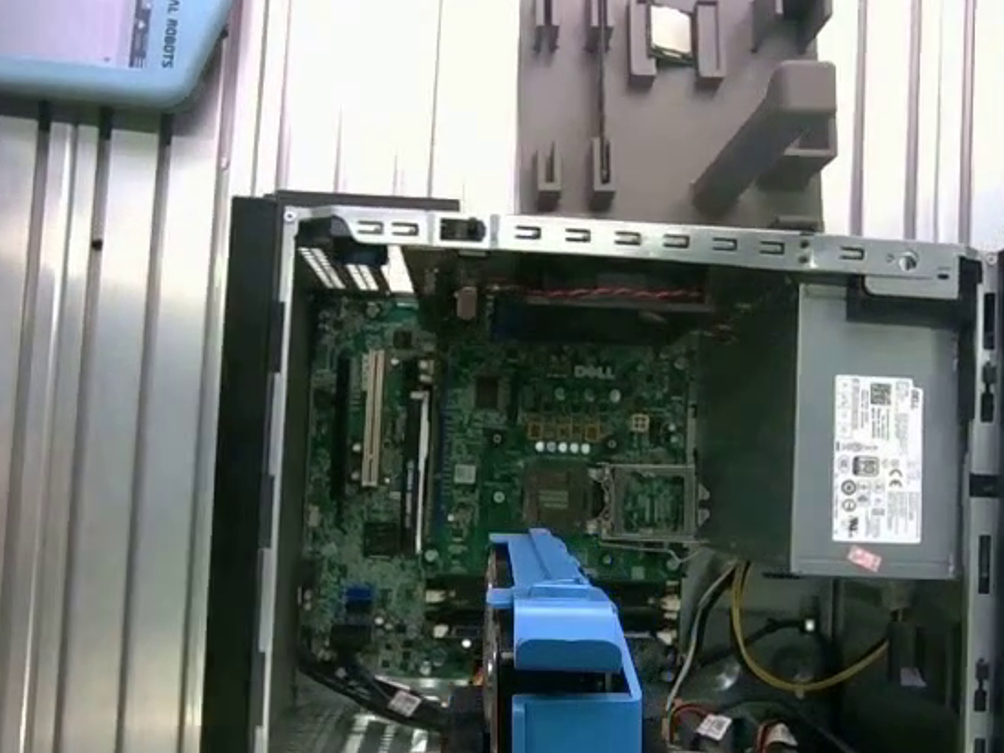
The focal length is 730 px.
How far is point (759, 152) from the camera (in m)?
0.411
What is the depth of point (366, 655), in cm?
45.7
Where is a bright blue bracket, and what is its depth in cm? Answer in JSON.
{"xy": [573, 739], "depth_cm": 11.7}
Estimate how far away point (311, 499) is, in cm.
46.2
